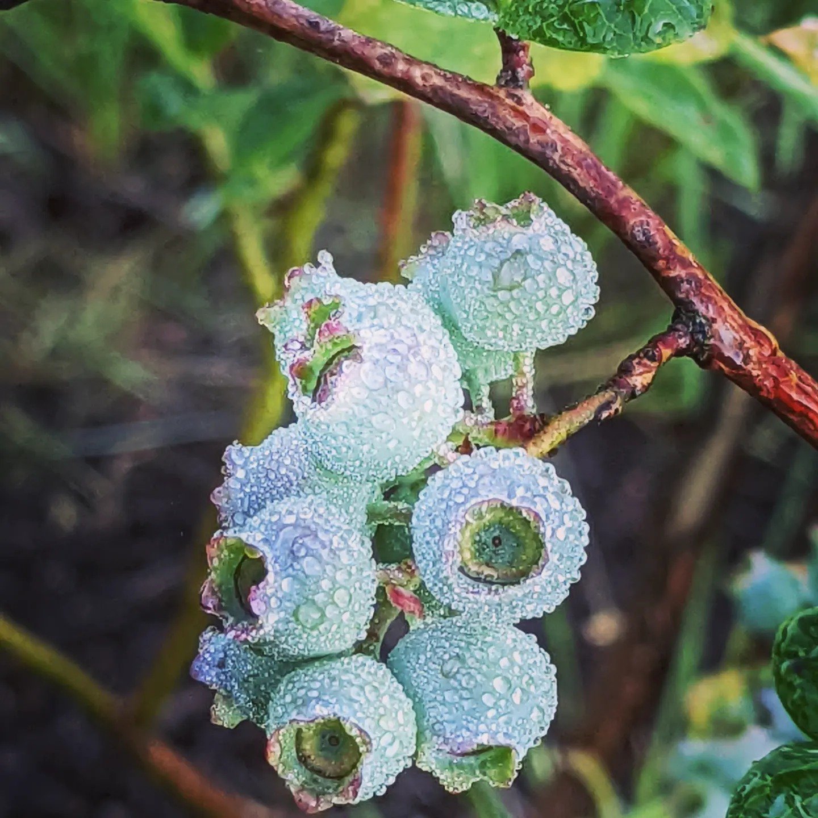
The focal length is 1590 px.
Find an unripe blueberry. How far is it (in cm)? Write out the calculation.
Location: (364, 371)
Edges: (303, 268), (419, 461)
Size in the image = sqrt((419 - 303)**2 + (461 - 268)**2) = 225 px
True size ~ 1.3 cm
Depth = focal length * true size / size in the image = 1590 * 1.3 / 225 = 9.2 cm
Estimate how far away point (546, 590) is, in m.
0.093
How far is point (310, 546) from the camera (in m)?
0.092
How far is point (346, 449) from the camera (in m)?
0.093
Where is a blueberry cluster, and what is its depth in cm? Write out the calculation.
Location: (397, 522)
Edges: (338, 802), (476, 204)
Size in the image = sqrt((476 - 338)**2 + (802 - 204)**2) = 614 px
True size ~ 3.6 cm
Depth = focal length * true size / size in the image = 1590 * 3.6 / 614 = 9.3 cm
